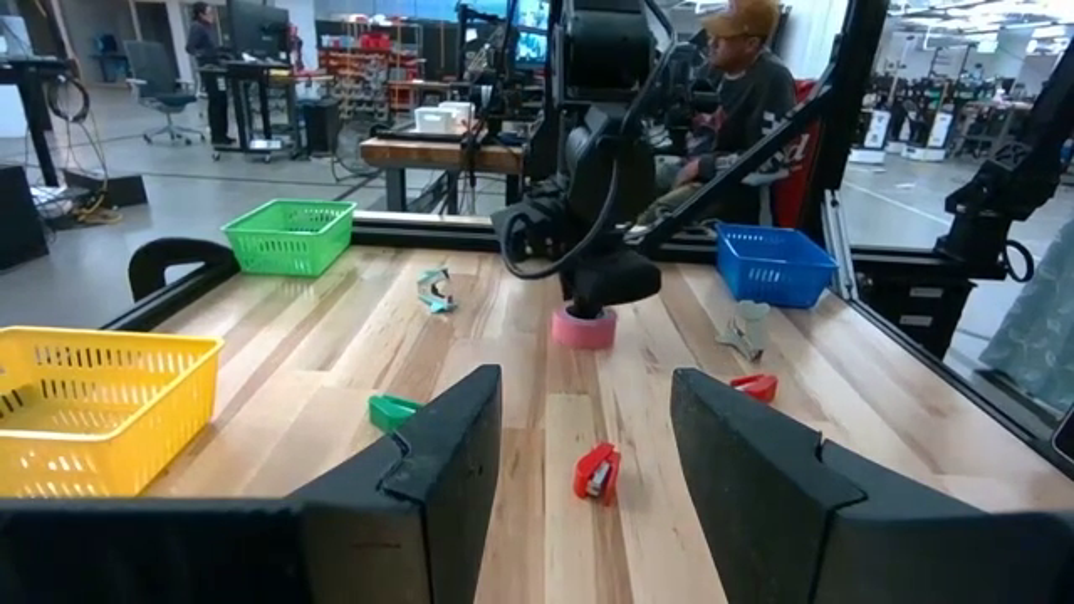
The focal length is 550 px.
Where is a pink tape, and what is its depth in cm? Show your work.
Location: (583, 334)
Endpoints: (552, 325), (614, 330)
Span in the image = sqrt((614 - 552)^2 + (330 - 325)^2) = 62 px
Real span ≈ 5.9 cm
Depth = focal length * real span / span in the image = 550 * 5.9 / 62 = 52.3 cm
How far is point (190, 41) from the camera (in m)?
3.814
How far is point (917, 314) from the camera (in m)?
0.777
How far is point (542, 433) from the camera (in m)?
0.388
